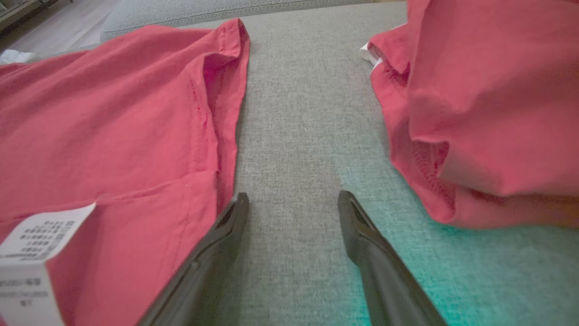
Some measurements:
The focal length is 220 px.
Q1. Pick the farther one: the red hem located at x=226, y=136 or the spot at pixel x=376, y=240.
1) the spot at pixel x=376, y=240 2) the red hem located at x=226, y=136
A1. 2

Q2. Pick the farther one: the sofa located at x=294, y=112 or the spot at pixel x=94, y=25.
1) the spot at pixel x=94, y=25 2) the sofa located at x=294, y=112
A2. 1

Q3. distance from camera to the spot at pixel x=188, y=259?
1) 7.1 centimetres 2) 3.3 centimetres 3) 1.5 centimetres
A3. 1

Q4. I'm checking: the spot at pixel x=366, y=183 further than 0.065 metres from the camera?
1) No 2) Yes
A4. 2

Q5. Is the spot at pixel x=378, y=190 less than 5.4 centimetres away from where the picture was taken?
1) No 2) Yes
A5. 1

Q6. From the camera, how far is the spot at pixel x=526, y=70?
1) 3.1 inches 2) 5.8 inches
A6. 1

